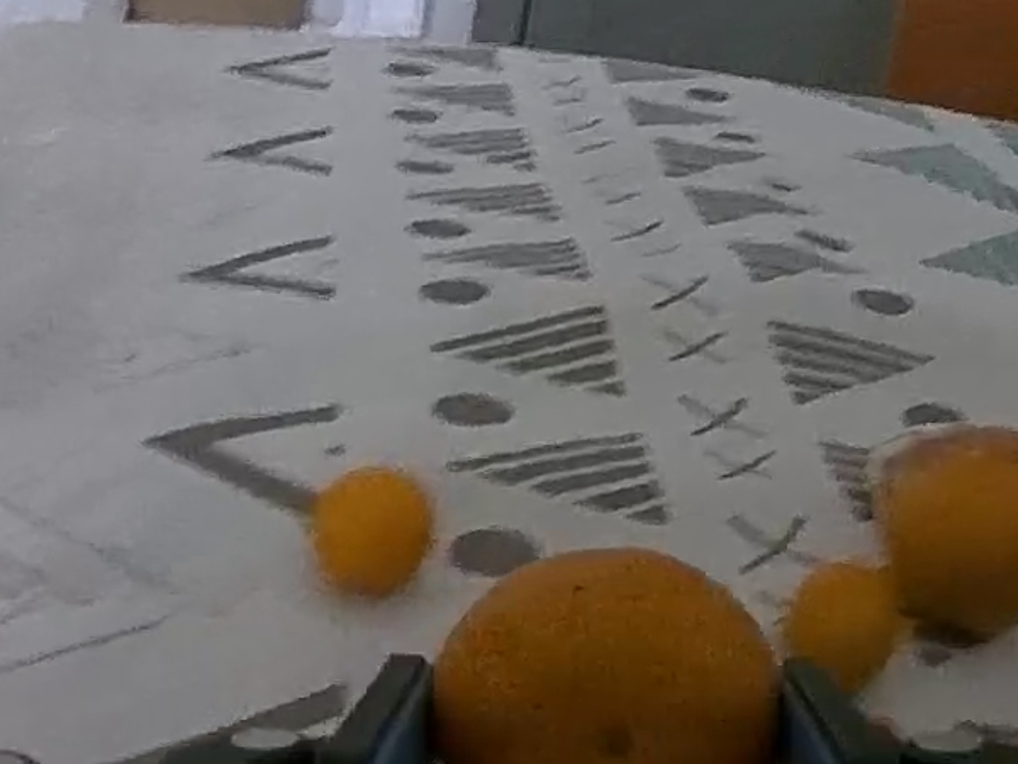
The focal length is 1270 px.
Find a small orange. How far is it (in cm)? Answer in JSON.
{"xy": [374, 522], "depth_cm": 24.1}
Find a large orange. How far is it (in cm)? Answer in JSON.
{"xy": [609, 681], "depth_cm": 13.6}
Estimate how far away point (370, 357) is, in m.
0.313
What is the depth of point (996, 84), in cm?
77.2
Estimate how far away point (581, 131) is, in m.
0.468
